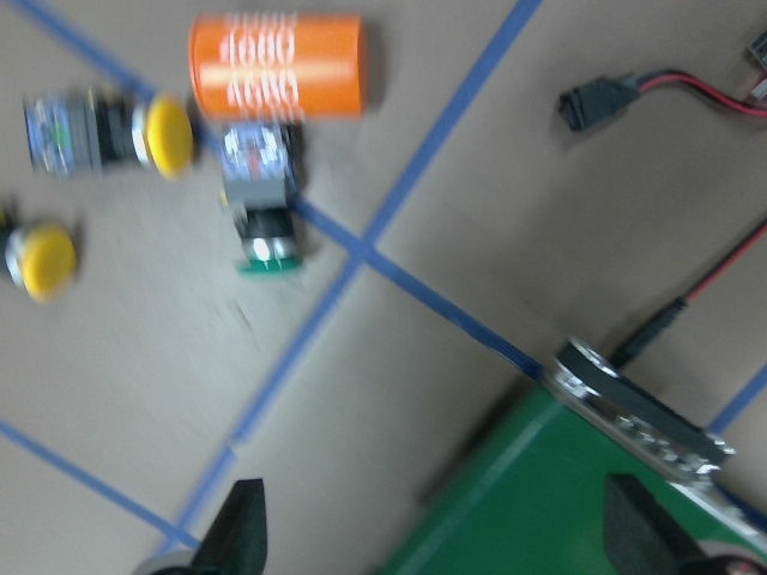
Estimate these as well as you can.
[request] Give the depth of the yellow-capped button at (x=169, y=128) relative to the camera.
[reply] ~289mm
